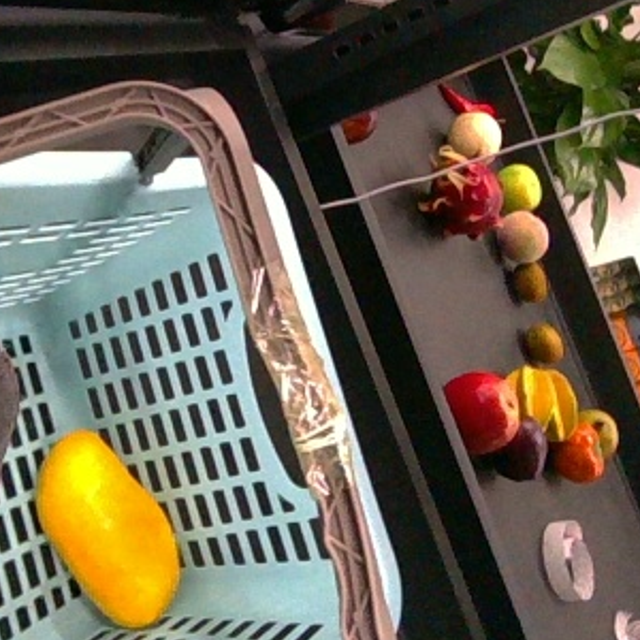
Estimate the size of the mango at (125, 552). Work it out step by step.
Actual size ≈ 12.1 cm
Endpoints: (52, 447), (165, 610)
Size in the image = sqrt((165 - 52)^2 + (610 - 447)^2) = 198 px
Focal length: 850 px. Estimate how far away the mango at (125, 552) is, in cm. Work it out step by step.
Distance from the camera = focal length * actual size / size in the image = 850 * 12.1 / 198 = 51.9 cm
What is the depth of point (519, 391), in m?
1.202
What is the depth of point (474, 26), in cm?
72.8
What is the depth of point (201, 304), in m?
0.535
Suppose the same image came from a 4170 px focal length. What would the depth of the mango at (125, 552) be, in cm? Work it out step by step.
Distance from the camera = focal length * actual size / size in the image = 4170 * 12.1 / 198 = 254.8 cm
